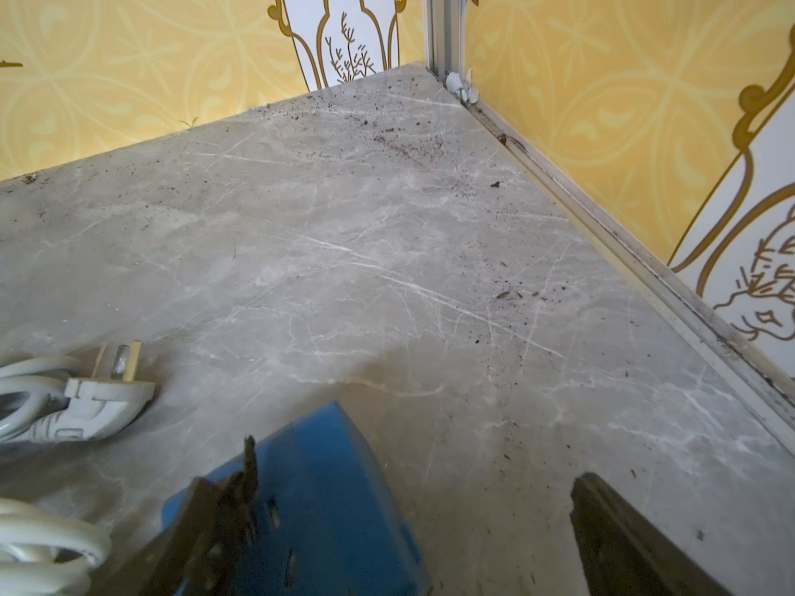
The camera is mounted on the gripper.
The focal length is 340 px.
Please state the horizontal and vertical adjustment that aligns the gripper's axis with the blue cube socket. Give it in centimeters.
1.9cm to the left and 0.7cm down, roughly.
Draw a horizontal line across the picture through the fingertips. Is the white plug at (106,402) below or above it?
In the picture, the white plug at (106,402) is above the fingertips.
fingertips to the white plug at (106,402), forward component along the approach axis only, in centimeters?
It's 6.4cm.
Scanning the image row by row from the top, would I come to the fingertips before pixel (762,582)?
Yes.
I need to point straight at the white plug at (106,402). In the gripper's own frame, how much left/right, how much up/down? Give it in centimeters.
In the end effector's frame, pointing the fingers straight at the white plug at (106,402) calls for a shift of 14.9cm to the left and 2.9cm down.
